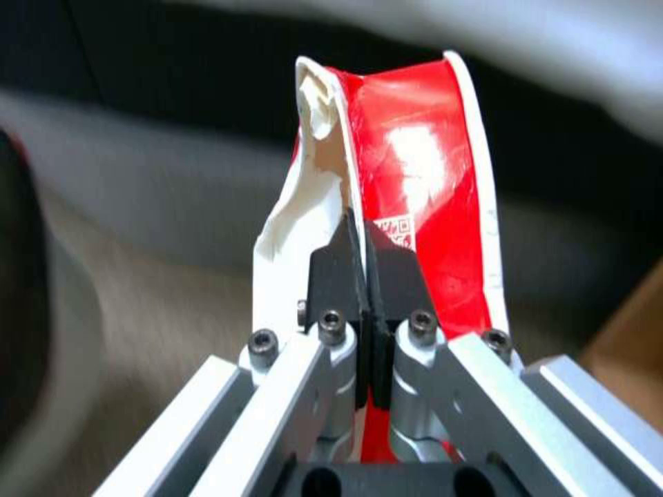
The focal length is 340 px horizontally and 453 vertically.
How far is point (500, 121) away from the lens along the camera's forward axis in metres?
0.32

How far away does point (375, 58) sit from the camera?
0.988 feet

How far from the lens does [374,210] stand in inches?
5.62

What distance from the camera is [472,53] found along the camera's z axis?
276 millimetres
